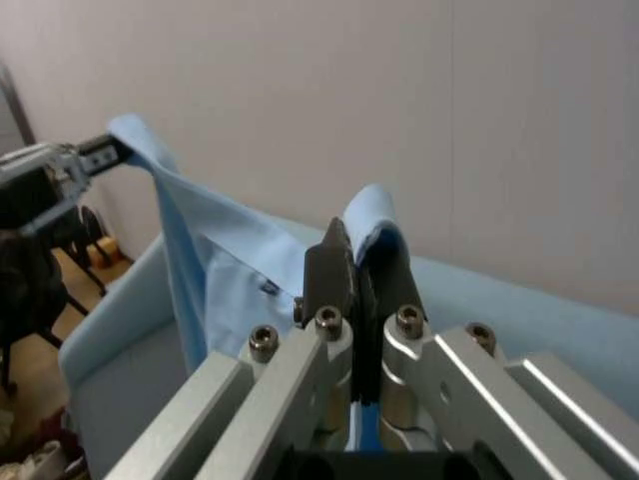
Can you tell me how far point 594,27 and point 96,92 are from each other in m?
2.614

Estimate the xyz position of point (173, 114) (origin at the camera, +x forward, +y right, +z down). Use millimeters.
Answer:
(1621, -722, -472)

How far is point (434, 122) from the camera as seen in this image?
77.6cm

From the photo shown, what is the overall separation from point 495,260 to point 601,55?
1.177 ft

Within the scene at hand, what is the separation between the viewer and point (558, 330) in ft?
1.976

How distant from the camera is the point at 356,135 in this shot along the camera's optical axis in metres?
0.936

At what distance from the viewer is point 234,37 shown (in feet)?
3.777

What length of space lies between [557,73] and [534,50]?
52mm

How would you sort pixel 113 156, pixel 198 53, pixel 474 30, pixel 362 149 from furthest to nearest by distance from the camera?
pixel 198 53 > pixel 362 149 > pixel 474 30 > pixel 113 156

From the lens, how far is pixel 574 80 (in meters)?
0.584

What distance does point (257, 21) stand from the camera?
1053 millimetres

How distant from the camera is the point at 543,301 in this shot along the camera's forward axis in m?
0.647

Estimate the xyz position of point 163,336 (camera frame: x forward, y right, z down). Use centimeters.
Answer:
(136.3, -65.1, 30.4)

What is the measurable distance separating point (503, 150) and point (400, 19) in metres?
0.323

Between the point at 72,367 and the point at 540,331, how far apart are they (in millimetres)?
1511

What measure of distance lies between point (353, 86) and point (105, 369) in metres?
1.235

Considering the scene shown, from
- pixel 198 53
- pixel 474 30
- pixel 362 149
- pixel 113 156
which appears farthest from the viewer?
pixel 198 53

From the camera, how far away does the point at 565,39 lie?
57.6 cm

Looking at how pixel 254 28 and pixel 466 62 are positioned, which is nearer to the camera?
pixel 466 62

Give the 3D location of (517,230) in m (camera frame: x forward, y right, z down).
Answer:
(0.723, 0.448, -0.016)

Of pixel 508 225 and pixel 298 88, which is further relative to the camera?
pixel 298 88

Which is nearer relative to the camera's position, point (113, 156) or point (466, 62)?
point (113, 156)

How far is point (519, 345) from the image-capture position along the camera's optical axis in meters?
0.628
